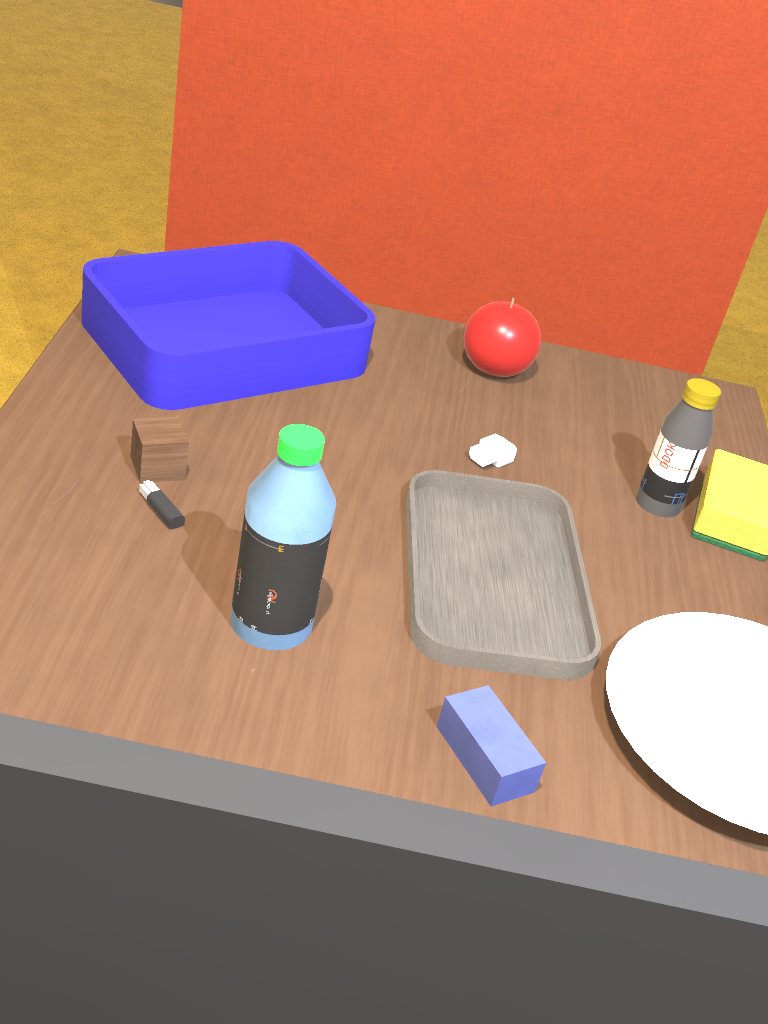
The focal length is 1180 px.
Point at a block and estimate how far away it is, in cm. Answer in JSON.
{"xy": [490, 745], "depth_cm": 77.3}
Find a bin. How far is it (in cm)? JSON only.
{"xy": [224, 313], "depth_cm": 122.5}
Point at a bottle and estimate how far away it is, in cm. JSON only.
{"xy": [284, 544], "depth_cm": 79.1}
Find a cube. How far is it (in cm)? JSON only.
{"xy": [159, 449], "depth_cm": 96.3}
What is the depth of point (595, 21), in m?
1.360
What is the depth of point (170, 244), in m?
1.583
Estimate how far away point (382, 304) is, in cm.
159.9
